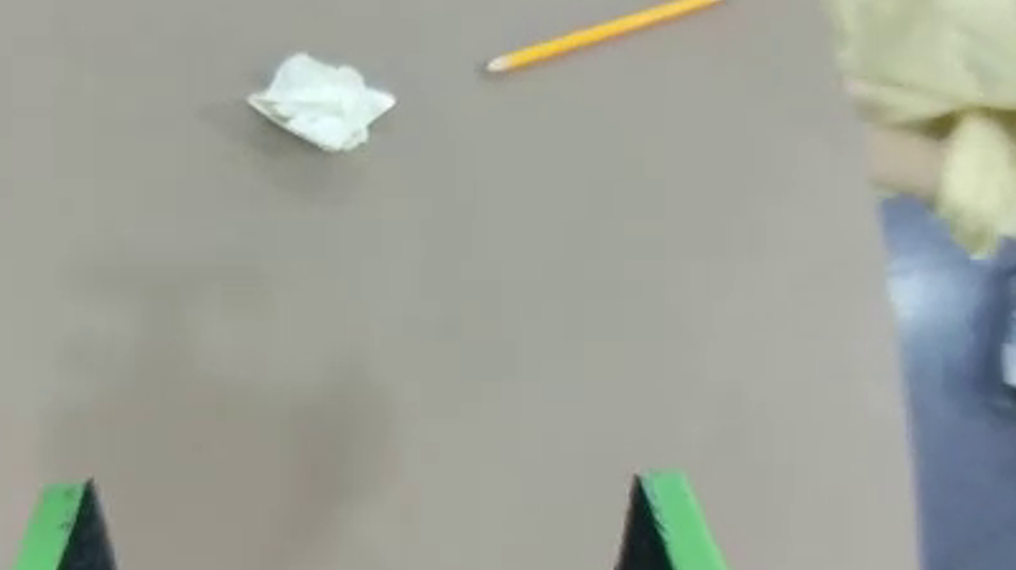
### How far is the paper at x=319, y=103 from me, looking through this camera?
46.1 centimetres

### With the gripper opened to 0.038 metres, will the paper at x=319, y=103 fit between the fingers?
no

